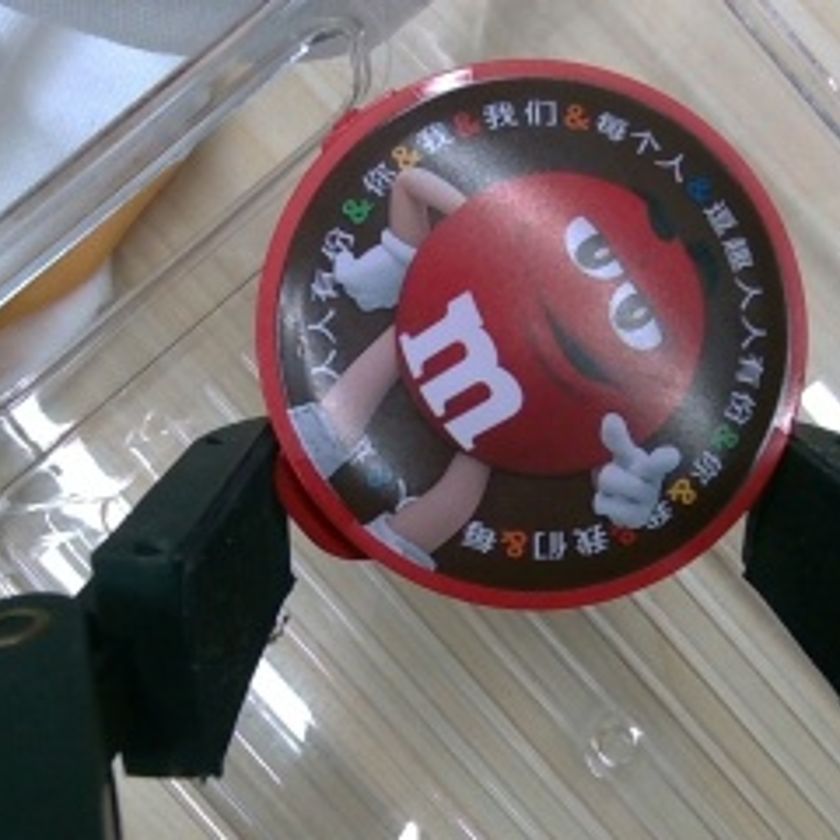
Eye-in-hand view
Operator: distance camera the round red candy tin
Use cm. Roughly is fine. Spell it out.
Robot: Eight centimetres.
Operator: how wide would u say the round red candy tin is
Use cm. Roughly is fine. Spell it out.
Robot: Six centimetres.
